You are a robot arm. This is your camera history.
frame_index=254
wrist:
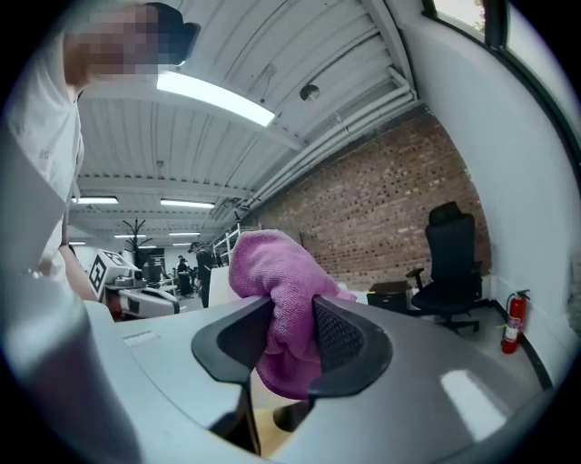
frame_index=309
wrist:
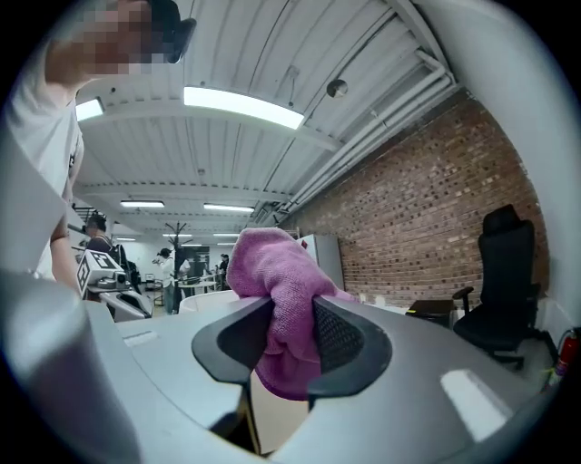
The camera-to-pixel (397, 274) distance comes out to 142 centimeters.
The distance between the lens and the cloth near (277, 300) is 9 centimeters.
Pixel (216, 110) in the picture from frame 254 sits 112 centimeters from the camera.
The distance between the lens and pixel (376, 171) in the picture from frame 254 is 159 centimeters.
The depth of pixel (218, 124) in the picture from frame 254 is 143 centimeters.
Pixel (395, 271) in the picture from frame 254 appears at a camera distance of 144 centimeters.
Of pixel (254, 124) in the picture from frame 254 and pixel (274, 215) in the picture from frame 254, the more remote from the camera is pixel (274, 215) in the picture from frame 254.
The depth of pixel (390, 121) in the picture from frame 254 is 135 centimeters.
